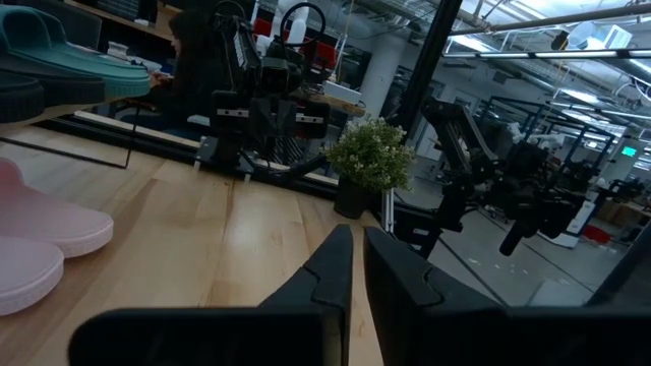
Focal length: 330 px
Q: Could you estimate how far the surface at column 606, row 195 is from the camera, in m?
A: approximately 4.97 m
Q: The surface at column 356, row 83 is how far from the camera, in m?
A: approximately 5.58 m
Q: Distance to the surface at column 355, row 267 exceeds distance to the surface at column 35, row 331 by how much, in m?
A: approximately 0.27 m
